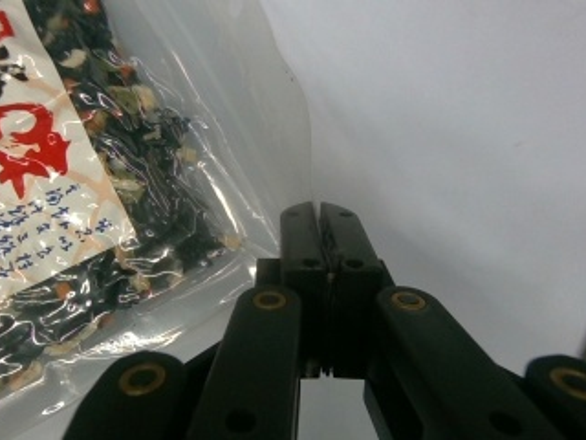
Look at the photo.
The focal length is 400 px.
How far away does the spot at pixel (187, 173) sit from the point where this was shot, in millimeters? about 135mm
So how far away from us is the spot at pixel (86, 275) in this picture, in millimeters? about 117mm
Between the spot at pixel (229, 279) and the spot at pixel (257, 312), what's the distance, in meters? about 0.070m
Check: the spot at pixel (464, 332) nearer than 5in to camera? yep
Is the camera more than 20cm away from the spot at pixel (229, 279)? nope
